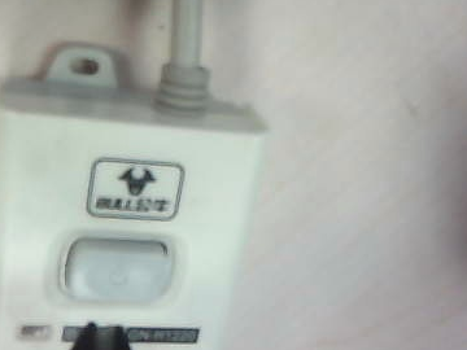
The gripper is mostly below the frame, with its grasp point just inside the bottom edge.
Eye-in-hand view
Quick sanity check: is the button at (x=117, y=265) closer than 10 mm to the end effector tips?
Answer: no
